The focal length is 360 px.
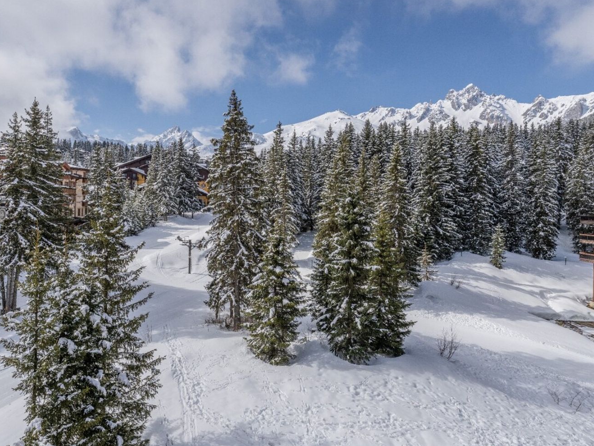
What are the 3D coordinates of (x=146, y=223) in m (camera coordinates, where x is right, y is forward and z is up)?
(-24.00, 53.12, 0.01)

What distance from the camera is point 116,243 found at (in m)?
12.0

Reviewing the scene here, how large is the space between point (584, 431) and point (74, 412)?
19.2 metres

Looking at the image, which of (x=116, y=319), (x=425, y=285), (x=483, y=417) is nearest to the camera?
(x=116, y=319)

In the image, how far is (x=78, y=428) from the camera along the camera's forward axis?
7.33 meters

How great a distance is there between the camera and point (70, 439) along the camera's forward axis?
7.46 metres

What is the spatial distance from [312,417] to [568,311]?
125 ft

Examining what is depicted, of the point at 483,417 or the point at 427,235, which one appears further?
the point at 427,235

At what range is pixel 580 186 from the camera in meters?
63.6

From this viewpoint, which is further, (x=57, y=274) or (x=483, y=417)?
(x=483, y=417)

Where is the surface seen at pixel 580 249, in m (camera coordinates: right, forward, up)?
(41.50, 60.62, -3.82)

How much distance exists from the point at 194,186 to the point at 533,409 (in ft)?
190

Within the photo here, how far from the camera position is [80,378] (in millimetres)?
7709

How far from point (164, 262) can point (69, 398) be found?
33.2 metres

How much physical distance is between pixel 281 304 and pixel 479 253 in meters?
43.2

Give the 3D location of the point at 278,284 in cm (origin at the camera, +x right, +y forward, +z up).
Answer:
(-101, 1666, -281)

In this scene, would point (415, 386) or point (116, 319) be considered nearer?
point (116, 319)

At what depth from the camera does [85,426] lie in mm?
7463

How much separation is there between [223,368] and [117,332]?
8.17 meters

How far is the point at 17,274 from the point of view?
19.3 m

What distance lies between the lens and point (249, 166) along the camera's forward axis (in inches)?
889

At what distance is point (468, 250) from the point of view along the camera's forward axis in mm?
52680

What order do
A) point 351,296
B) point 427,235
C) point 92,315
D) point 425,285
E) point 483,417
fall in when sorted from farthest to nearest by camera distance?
1. point 427,235
2. point 425,285
3. point 351,296
4. point 483,417
5. point 92,315
